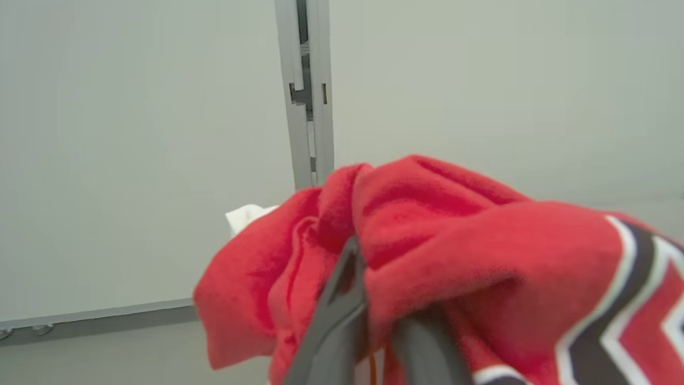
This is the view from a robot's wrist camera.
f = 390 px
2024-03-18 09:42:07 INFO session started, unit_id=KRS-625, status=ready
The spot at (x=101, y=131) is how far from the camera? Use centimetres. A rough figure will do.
66

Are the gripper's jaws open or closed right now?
The gripper looks closed on a bunch of fabric.

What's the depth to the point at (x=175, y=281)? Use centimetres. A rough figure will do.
79

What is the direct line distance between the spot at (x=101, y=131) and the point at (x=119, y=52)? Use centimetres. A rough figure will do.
13

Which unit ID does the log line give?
KRS-625

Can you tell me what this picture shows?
A dark gripper holds a crumpled red cloth with black and white zigzag stripes in front of pale grey panels with a metal strip between them.

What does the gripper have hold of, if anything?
A red patterned cloth

